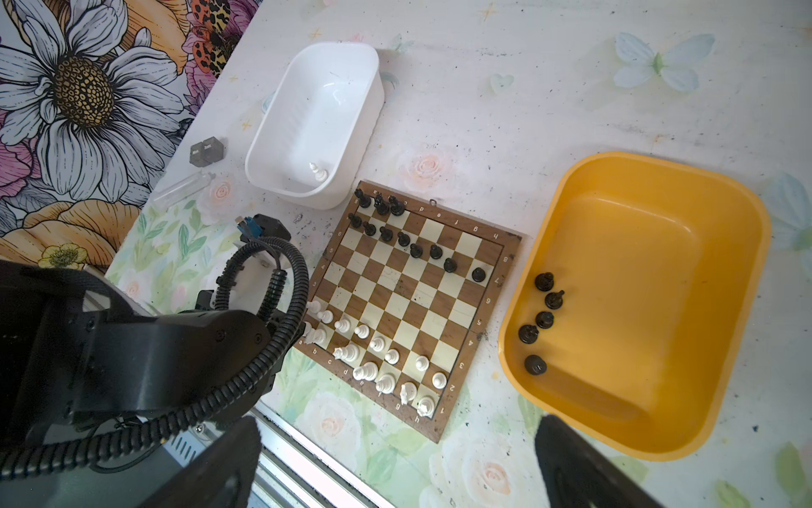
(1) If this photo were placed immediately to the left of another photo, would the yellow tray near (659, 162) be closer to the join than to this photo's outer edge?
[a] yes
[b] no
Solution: [a] yes
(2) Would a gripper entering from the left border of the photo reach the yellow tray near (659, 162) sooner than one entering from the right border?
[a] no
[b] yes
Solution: [a] no
